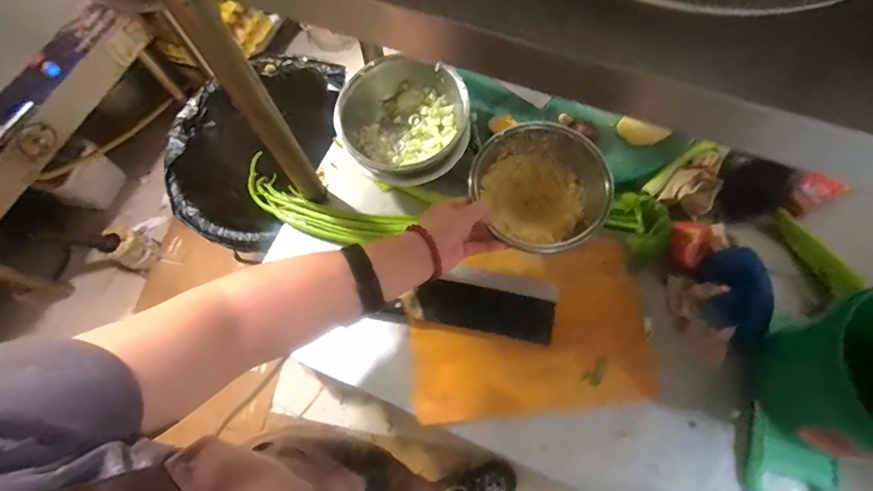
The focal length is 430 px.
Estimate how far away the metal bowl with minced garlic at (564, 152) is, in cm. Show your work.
Edges: (467, 187), (613, 187)
True size ≈ 19.4 cm
Size in the image = 613 - 467 = 146 px
Distance from the camera = focal length × true size / size in the image = 430 × 19.4 / 146 = 57.1 cm
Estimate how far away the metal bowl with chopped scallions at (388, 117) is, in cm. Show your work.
Edges: (333, 120), (470, 120)
True size ≈ 21.3 cm
Size in the image = 470 - 333 = 137 px
Distance from the camera = focal length × true size / size in the image = 430 × 21.3 / 137 = 66.9 cm
